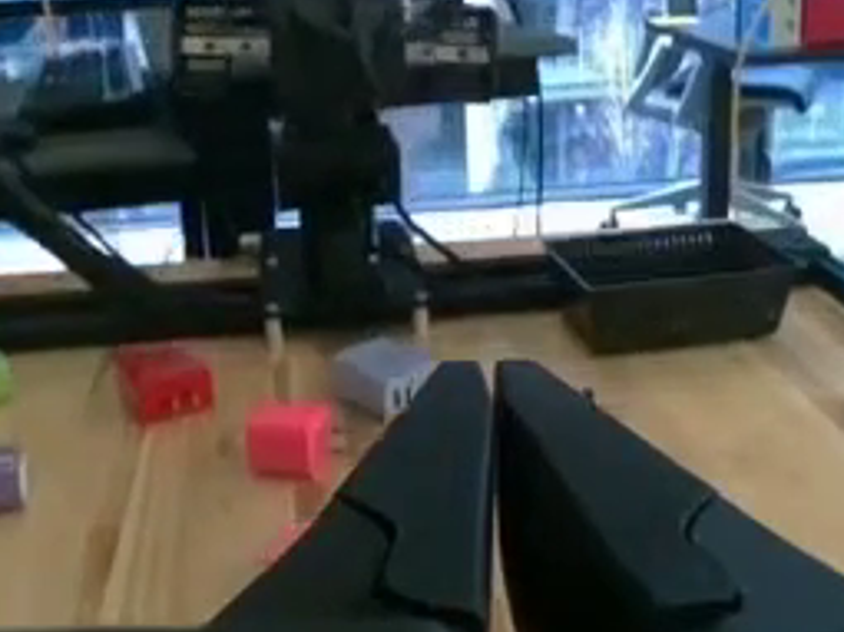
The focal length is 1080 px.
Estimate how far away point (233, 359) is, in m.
0.741
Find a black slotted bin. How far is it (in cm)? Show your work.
Location: (683, 286)
Opposite edges: (572, 298), (796, 273)
Size in the image = sqrt((796 - 572)**2 + (298 - 273)**2) = 225 px
Physical size ~ 15.2 cm
Depth = focal length * physical size / size in the image = 1080 * 15.2 / 225 = 73.0 cm
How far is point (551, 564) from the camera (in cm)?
8.1
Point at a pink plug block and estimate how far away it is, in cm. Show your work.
Location: (292, 425)
Opposite edges: (245, 438), (328, 443)
Size in the image = sqrt((328 - 245)**2 + (443 - 438)**2) = 83 px
Physical size ~ 4.6 cm
Depth = focal length * physical size / size in the image = 1080 * 4.6 / 83 = 59.9 cm
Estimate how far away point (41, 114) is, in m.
1.182
